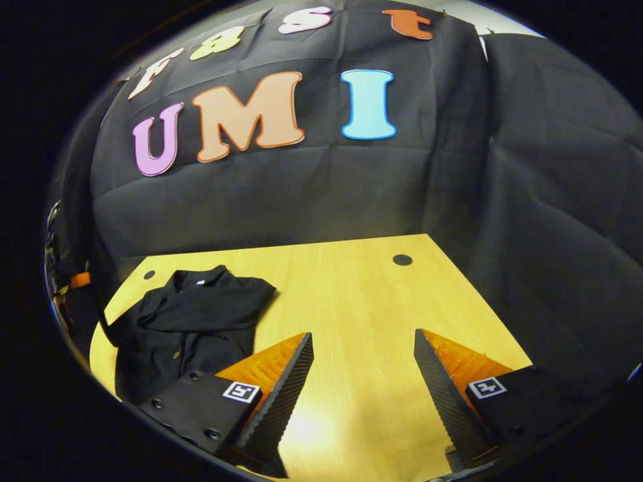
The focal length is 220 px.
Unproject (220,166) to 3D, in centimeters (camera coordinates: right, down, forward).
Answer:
(-32.2, -26.6, 60.0)

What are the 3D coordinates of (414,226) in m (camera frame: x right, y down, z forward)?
(0.334, -0.066, 0.751)

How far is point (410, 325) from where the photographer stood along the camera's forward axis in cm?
39.7

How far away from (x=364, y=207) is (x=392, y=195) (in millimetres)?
105

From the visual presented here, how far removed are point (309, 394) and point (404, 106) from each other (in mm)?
830

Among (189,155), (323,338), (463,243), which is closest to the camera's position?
(323,338)

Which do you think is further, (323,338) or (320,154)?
(320,154)

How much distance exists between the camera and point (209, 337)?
35.9 cm

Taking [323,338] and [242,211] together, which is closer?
[323,338]

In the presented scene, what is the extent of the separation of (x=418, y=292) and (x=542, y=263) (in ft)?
1.584

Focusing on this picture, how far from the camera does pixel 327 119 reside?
21.43 inches

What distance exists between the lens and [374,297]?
1.591 ft

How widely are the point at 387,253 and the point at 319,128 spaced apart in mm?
469

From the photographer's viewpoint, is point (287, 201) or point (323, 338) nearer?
point (323, 338)

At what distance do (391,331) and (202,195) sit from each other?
0.710 m

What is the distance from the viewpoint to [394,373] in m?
0.305

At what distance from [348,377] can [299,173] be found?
606 mm

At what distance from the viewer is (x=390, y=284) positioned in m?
0.518

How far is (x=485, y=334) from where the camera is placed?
0.326 metres

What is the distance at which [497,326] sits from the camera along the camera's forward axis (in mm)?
333

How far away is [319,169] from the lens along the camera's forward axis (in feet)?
2.080

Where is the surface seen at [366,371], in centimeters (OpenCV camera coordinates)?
(7.0, 25.8, 31.6)

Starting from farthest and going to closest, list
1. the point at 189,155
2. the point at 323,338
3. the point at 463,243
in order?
the point at 463,243, the point at 189,155, the point at 323,338
